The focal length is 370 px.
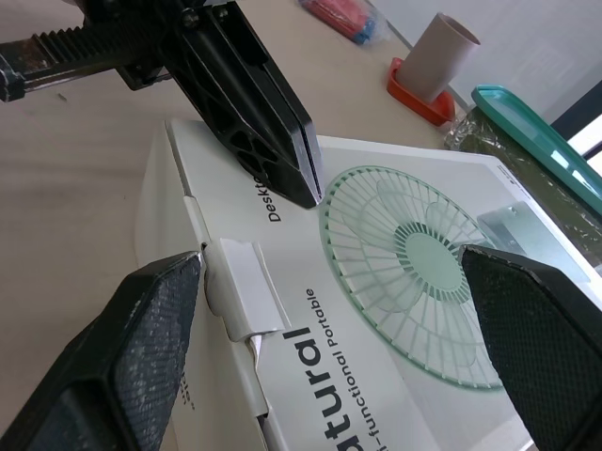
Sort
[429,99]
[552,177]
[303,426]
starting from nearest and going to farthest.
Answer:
[303,426]
[552,177]
[429,99]

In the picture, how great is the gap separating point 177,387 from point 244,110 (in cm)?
9.1

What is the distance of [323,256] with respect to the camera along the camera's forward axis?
0.131 metres

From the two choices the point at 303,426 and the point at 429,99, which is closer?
the point at 303,426

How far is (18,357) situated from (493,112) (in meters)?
0.414

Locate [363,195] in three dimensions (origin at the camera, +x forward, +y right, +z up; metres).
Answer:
(0.162, 0.028, 0.014)

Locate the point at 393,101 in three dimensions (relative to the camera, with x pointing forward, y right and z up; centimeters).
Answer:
(45.0, 11.7, 15.7)

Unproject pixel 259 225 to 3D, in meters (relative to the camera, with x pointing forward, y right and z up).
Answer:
(0.127, -0.014, 0.001)

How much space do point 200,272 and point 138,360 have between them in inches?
1.64

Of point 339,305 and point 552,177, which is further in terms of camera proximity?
point 552,177

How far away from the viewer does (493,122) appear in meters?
0.368

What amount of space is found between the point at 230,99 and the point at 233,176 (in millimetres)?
27

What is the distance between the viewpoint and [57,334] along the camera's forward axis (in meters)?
0.146

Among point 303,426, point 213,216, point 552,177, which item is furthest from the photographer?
point 552,177

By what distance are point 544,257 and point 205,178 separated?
180mm

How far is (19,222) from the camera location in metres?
0.165

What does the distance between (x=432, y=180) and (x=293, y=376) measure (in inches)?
5.42

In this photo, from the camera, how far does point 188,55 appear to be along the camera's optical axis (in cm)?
12.5

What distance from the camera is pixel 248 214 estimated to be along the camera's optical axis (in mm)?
128

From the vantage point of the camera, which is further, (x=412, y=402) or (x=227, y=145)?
(x=227, y=145)

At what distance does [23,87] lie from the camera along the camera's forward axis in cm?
10.8

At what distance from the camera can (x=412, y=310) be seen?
134mm

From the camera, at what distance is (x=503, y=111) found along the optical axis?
412mm
